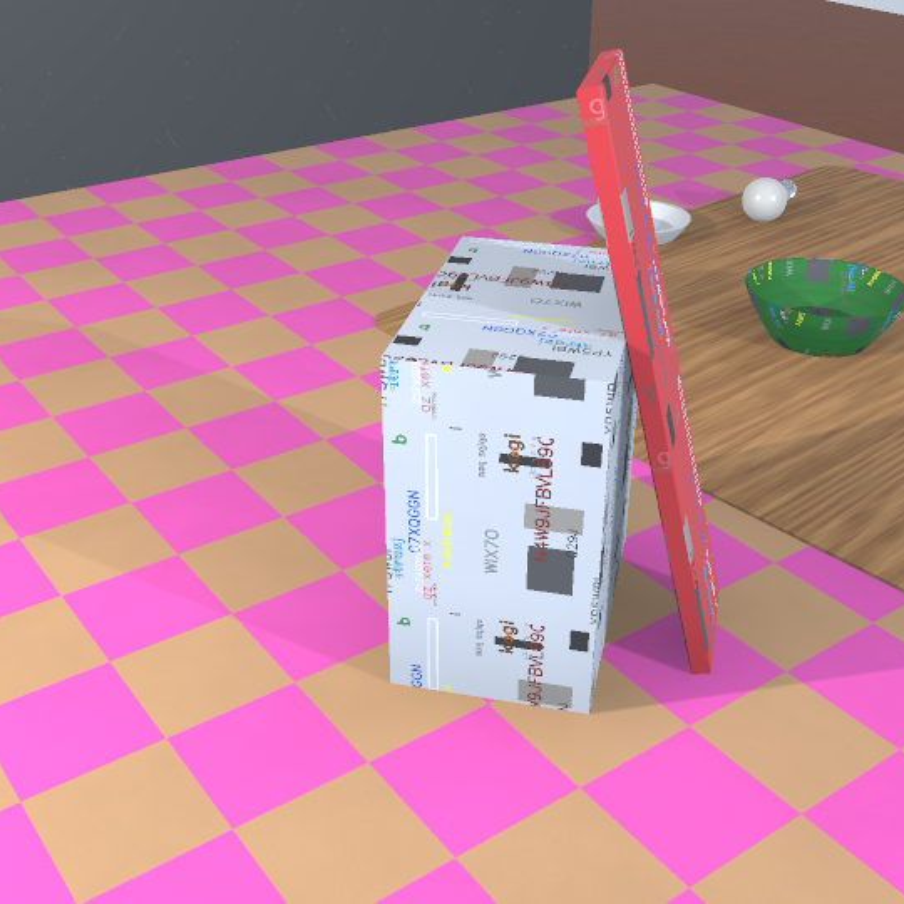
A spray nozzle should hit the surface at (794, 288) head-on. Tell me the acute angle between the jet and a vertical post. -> approx. 59°
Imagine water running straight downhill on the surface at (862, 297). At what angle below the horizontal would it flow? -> approx. 59°
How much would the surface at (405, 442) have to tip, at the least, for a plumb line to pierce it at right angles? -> approx. 90°
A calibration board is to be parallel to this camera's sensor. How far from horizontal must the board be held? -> approx. 60°
